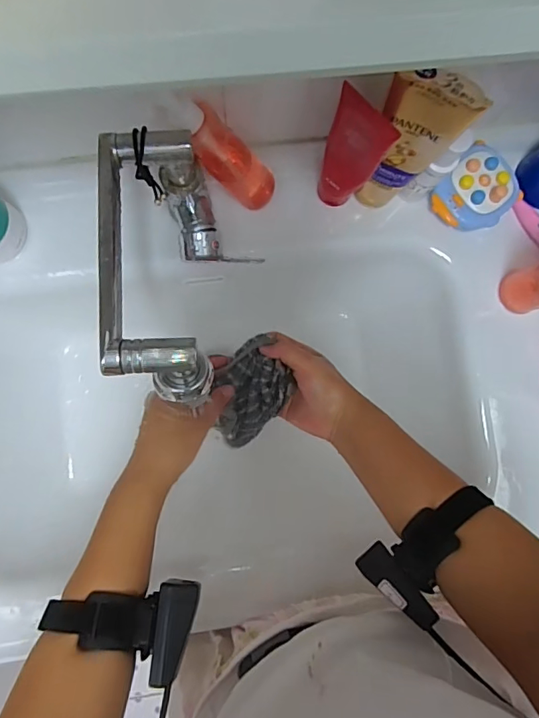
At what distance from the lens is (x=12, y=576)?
1.727 ft

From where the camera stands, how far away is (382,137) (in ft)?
1.23

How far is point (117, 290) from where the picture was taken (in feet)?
1.14

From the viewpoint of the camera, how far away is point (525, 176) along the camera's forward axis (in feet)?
1.68

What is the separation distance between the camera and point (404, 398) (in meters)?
0.57

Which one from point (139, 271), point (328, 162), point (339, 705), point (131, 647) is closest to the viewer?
point (339, 705)

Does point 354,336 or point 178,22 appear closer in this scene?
point 178,22

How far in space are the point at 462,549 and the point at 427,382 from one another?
24.9 cm

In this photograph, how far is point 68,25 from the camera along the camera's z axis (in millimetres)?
189

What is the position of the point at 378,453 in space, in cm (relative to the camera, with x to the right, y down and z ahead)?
(9.3, 8.1, 39.8)

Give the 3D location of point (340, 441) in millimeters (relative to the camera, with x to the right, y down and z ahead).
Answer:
(65, 76, 424)

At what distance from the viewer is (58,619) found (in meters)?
0.35

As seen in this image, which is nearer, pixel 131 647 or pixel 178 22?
pixel 178 22

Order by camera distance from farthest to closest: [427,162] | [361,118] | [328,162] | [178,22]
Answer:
[328,162] → [427,162] → [361,118] → [178,22]

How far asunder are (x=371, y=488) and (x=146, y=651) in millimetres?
219

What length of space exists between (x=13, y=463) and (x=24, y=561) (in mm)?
114

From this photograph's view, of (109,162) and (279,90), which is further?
(279,90)

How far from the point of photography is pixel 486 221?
0.50m

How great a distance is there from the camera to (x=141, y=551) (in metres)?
0.37

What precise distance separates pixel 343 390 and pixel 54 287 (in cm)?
36.5

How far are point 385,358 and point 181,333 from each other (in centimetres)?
26.2

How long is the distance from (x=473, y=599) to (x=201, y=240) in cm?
38.2

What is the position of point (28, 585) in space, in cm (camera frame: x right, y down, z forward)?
(-27.9, 26.2, 53.3)
